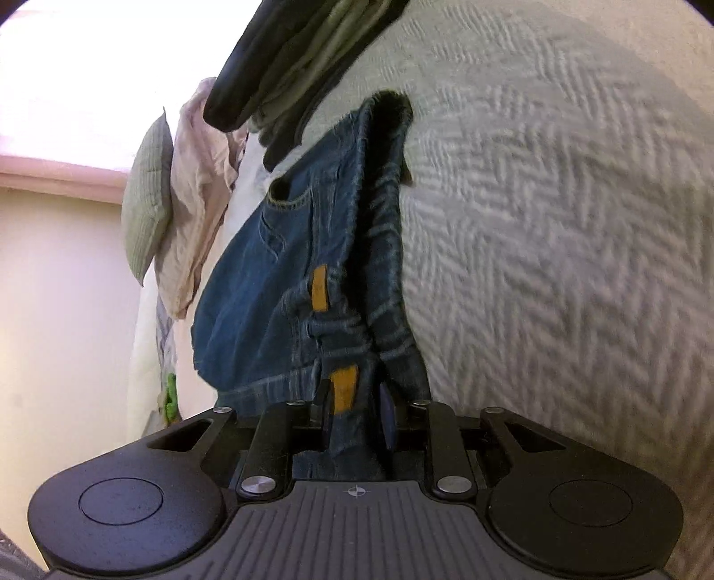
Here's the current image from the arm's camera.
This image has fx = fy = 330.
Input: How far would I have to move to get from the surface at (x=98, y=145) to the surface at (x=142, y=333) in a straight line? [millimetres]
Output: Close to 1199mm.
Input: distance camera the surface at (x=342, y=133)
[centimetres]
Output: It's about 23.2cm away.
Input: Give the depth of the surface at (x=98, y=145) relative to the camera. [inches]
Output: The depth is 55.1in.
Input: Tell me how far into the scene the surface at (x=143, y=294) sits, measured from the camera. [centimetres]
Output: I'd say 165.2cm.
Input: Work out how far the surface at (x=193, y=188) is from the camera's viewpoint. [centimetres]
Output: Approximately 71.0cm.
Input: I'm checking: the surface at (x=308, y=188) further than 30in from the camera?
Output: No
